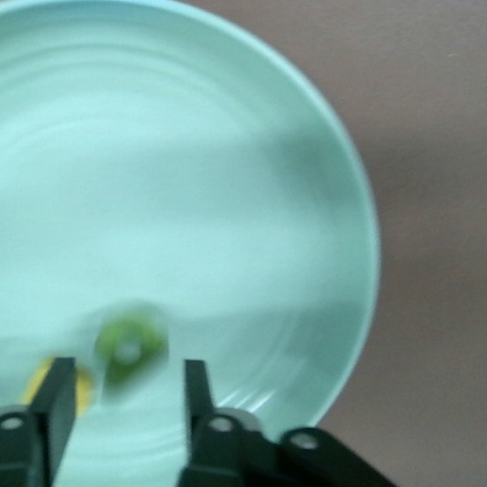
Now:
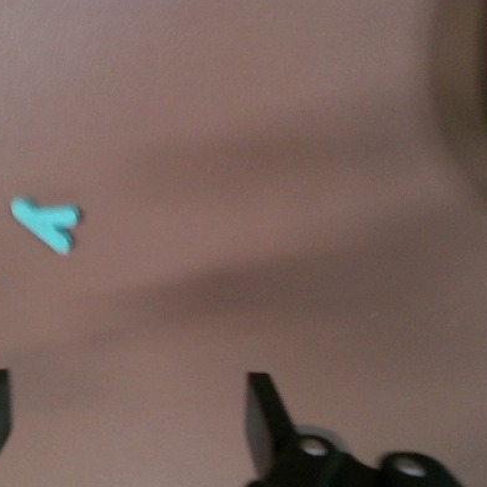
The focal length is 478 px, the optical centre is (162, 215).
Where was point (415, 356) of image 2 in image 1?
out of view
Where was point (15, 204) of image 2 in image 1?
out of view
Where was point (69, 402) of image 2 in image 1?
out of view
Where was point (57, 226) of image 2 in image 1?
out of view
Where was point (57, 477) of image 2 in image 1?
out of view
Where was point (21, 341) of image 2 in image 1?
out of view
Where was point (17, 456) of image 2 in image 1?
out of view
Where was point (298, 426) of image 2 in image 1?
on the gripper
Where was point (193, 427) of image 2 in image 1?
out of view
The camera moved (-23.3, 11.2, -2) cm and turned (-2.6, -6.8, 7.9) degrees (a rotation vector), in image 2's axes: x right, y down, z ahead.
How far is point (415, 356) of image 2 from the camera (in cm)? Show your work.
In image 1: out of view, so can't triangulate
Estimated depth ≈ 26.7 cm
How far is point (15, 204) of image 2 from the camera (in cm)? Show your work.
In image 1: out of view, so can't triangulate
Estimated depth ≈ 23.8 cm
